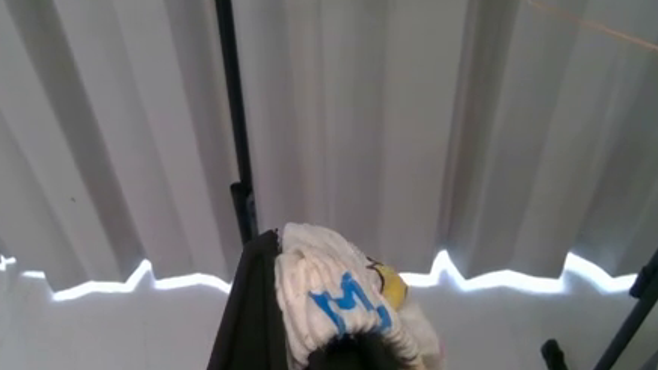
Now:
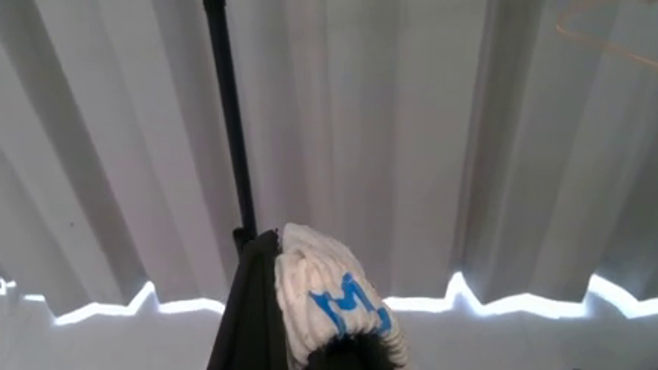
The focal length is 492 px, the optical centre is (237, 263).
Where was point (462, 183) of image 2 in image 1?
[447, 160]
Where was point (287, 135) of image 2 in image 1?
[282, 111]
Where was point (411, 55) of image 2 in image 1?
[399, 34]
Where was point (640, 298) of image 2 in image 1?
[614, 274]
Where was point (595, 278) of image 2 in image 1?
[571, 256]
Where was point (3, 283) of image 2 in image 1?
[3, 259]
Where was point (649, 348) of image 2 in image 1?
[620, 320]
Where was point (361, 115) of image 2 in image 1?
[352, 92]
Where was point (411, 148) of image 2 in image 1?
[399, 125]
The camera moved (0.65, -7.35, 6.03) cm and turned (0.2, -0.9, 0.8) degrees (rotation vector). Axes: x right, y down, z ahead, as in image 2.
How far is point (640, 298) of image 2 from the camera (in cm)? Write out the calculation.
Same point in image 1: (614, 274)
Lens distortion: too large to triangulate
Depth by eye ≈ 133.5 cm
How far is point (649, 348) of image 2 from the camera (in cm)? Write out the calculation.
Same point in image 1: (620, 320)
Lens distortion: too large to triangulate
Depth by eye ≈ 125.4 cm
